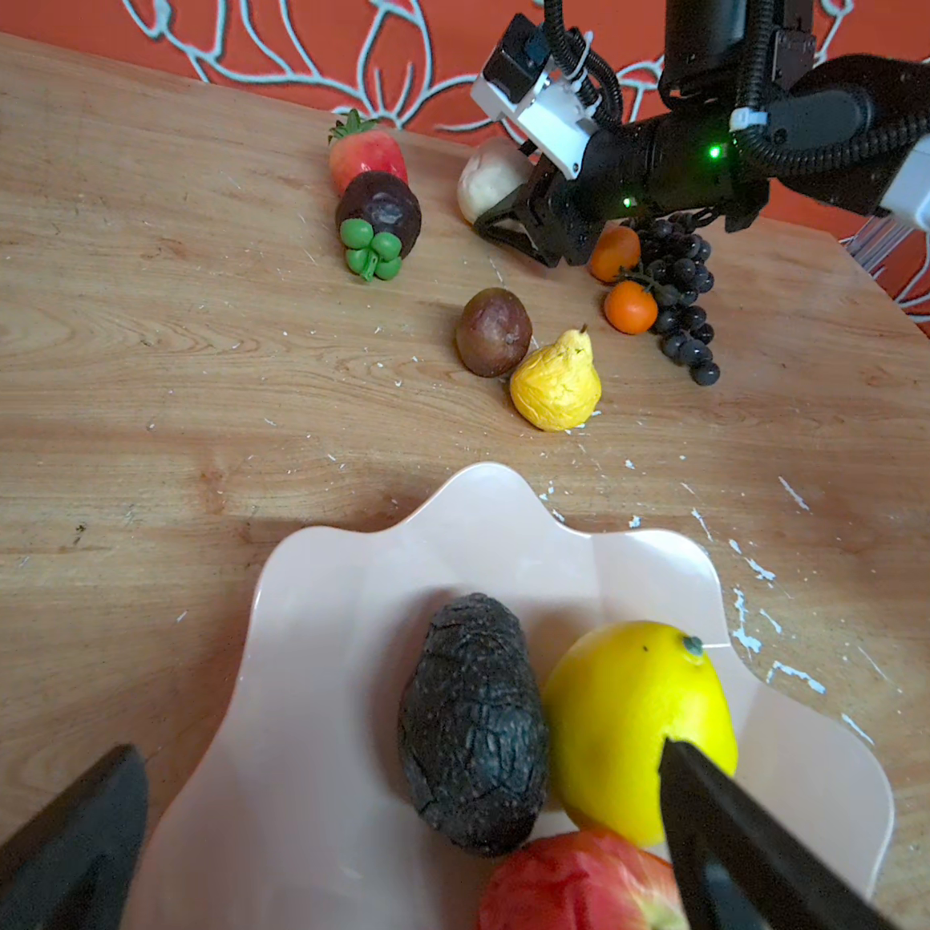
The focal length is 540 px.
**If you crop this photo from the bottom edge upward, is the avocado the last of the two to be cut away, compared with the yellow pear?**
no

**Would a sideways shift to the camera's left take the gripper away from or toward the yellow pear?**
away from

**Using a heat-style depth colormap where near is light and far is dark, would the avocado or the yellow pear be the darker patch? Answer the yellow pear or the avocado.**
the yellow pear

